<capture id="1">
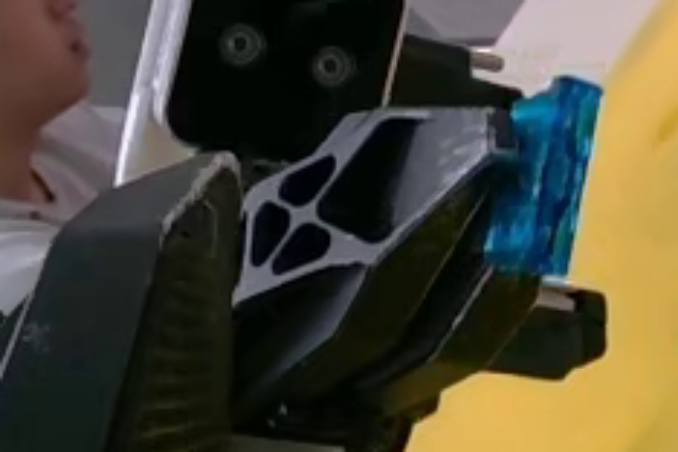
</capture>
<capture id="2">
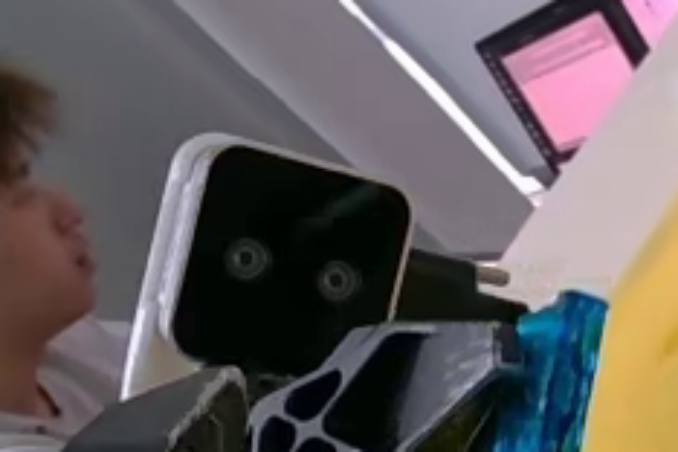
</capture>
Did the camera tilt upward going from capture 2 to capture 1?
no
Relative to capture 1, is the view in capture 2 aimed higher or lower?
higher
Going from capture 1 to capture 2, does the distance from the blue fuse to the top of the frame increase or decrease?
increase
